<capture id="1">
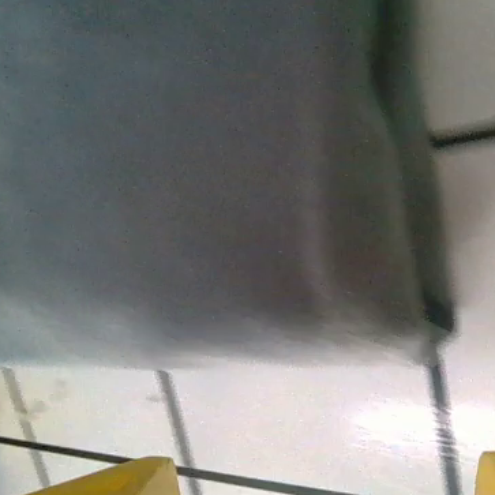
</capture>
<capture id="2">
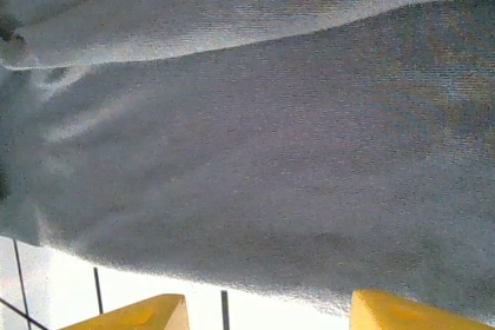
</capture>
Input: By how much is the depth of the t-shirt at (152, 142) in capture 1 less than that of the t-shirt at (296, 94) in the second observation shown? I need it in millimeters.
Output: 22
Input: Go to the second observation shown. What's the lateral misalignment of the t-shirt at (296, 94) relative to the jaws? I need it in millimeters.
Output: 10 to the right
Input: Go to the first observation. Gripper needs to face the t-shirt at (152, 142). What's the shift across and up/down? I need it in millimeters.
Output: 43 to the left; 44 up
